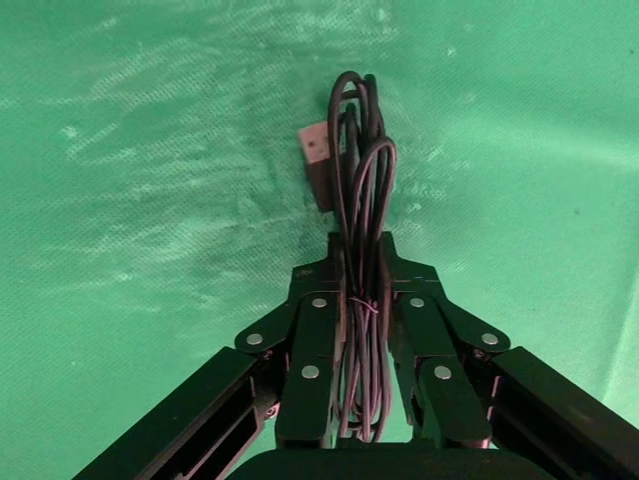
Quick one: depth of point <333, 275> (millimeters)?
~127 millimeters
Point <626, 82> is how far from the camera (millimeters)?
~169 millimeters
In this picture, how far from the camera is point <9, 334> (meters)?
~0.146 meters
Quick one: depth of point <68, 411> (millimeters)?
~155 millimeters
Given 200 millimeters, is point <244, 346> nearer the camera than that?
yep
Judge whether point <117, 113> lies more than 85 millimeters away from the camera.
yep
